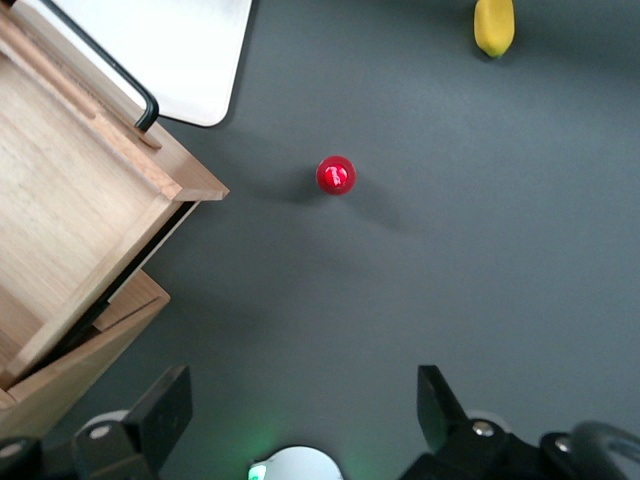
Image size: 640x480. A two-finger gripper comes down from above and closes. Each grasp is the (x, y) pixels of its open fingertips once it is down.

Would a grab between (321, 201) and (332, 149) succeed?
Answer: Yes

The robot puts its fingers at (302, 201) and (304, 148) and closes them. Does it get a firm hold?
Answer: No

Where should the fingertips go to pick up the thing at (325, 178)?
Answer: [[330, 199], [342, 155]]

